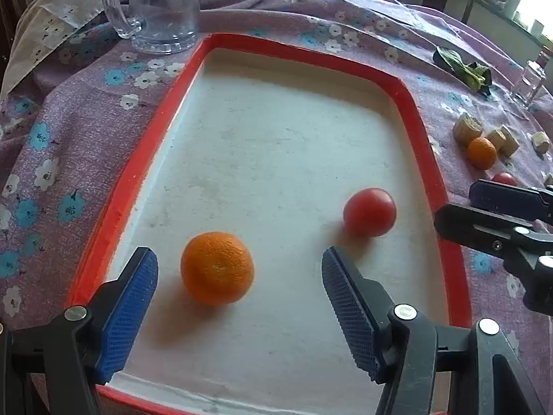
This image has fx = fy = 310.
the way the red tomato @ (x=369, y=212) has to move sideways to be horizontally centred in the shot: left.
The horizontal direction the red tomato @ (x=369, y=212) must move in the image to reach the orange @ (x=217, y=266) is left.
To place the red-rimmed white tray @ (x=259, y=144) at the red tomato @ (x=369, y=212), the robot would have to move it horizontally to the right in the image.
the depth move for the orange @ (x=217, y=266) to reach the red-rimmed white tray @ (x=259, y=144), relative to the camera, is farther
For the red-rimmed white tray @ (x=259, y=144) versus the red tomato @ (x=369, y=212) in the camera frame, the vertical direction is up.
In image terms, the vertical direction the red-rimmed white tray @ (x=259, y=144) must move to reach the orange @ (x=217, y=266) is down.
